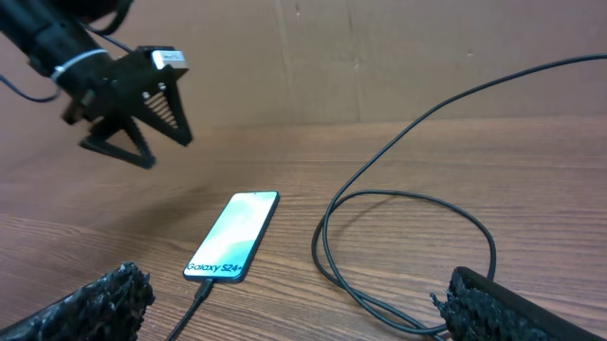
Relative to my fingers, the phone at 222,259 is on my left.
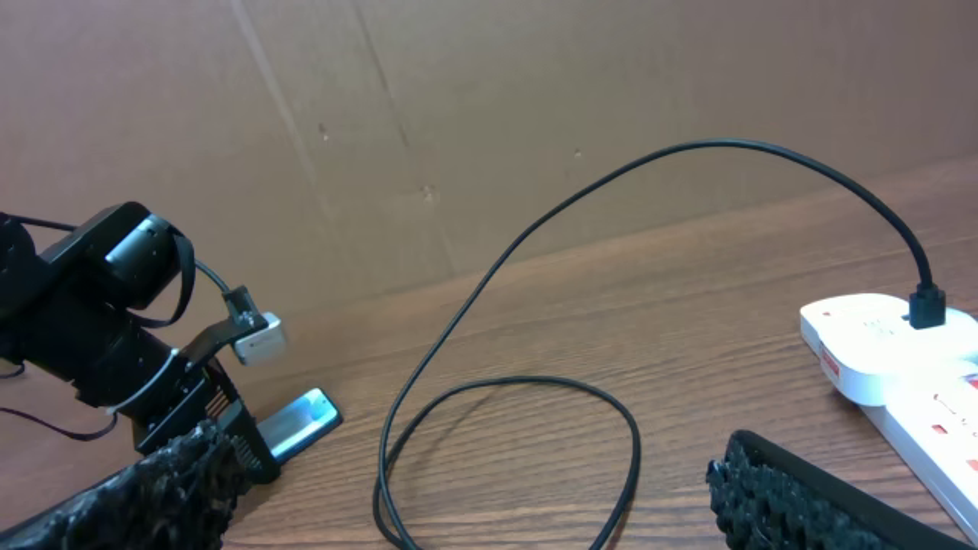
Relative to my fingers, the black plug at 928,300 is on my right.
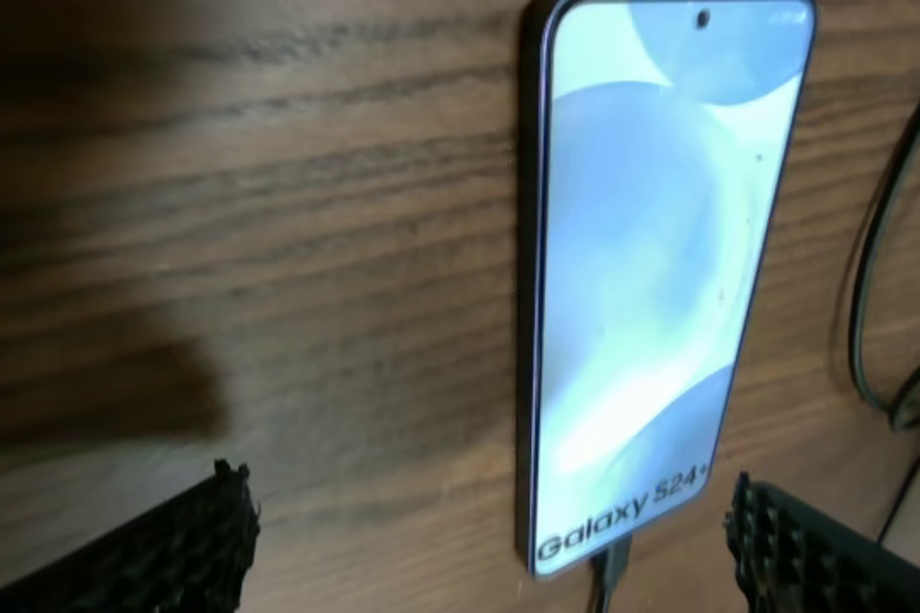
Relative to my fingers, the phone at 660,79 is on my right.
